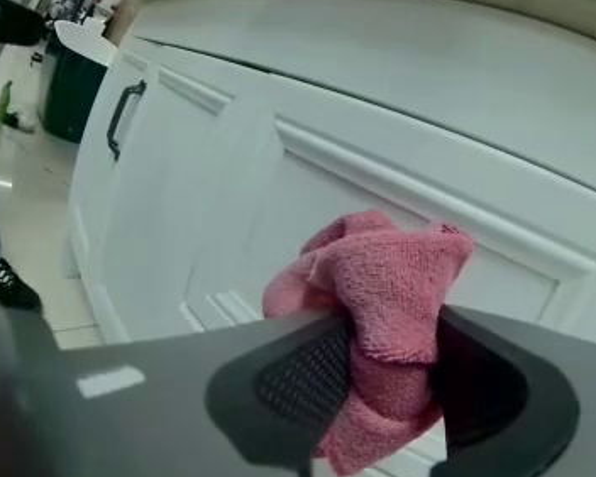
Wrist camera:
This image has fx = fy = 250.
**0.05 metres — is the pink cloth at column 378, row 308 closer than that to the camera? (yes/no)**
no

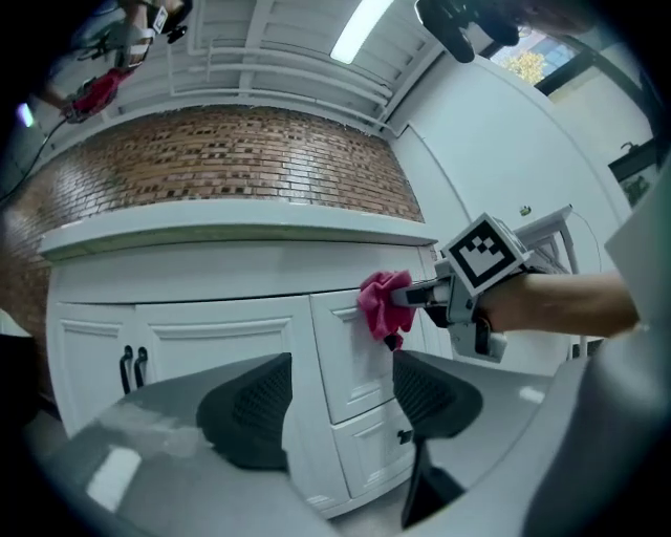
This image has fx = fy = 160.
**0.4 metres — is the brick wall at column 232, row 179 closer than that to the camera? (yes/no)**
no

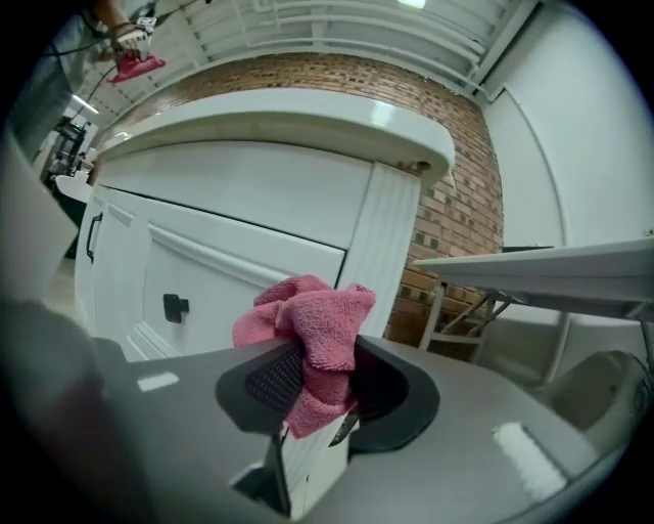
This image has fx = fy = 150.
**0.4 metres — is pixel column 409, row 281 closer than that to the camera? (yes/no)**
no

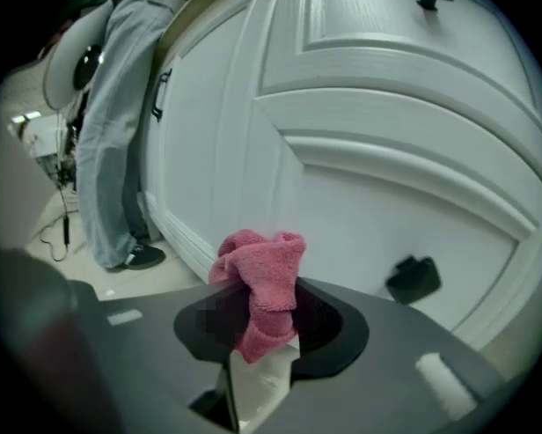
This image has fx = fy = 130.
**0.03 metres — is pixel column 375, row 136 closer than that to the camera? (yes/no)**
no

